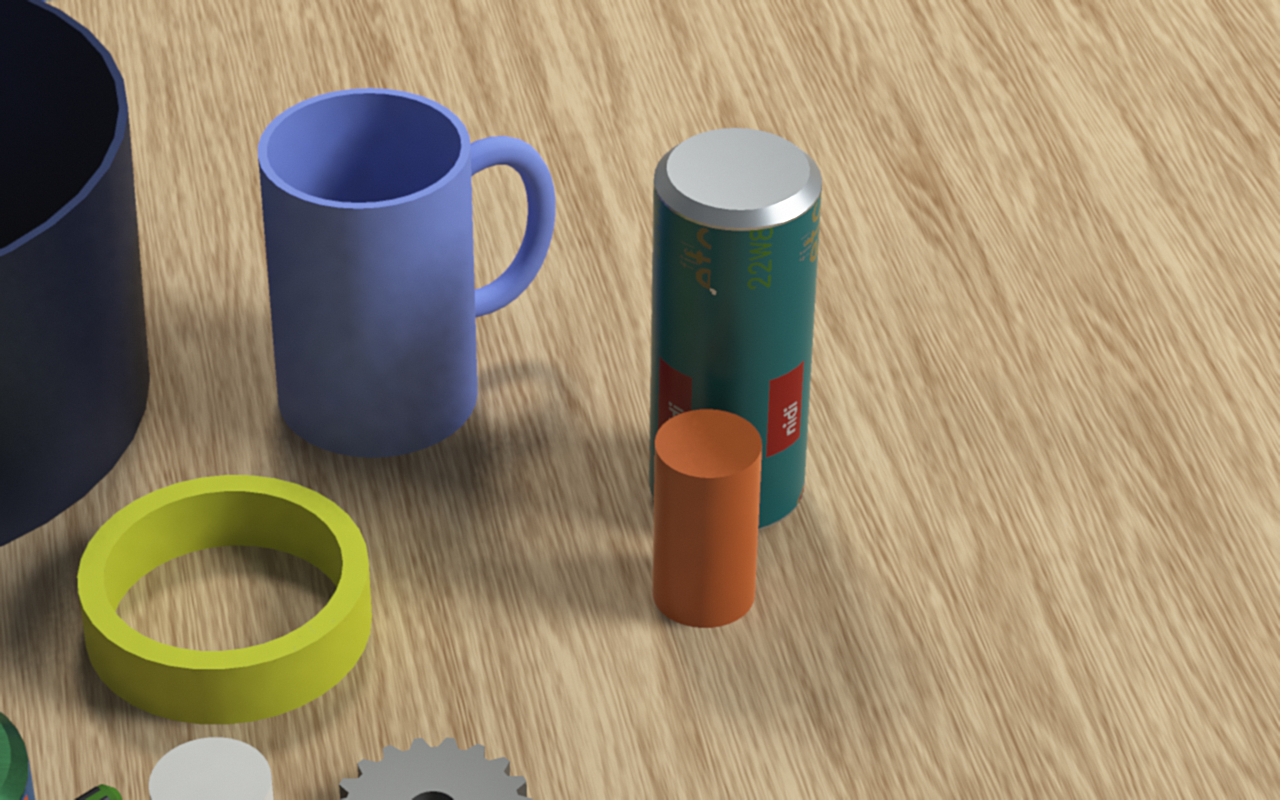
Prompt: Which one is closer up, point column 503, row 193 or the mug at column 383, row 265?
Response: mug at column 383, row 265

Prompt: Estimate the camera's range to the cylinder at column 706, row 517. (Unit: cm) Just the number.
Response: 97.2

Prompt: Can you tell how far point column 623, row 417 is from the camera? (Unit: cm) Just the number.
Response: 108.6

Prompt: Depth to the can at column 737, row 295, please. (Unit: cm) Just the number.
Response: 96.9

